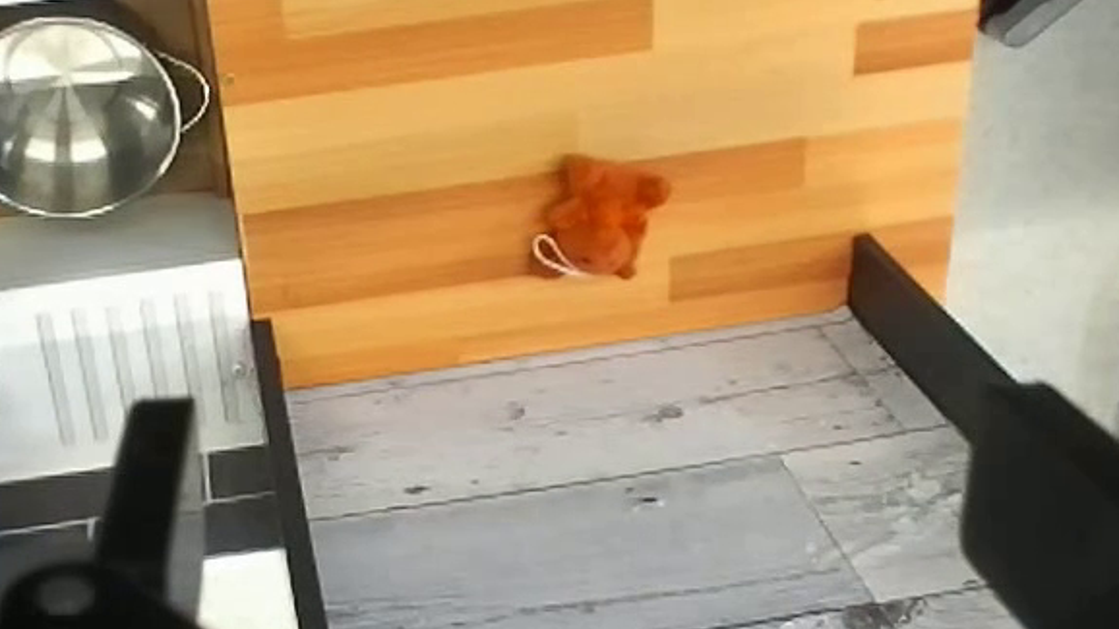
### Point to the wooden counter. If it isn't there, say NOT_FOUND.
(436, 2)

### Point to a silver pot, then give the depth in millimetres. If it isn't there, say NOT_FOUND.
(64, 119), 746 mm

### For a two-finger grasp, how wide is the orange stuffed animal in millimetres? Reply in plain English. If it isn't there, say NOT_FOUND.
That'd be about 54 mm.

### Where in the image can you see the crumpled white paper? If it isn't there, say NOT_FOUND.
NOT_FOUND

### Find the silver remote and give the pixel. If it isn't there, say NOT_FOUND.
NOT_FOUND

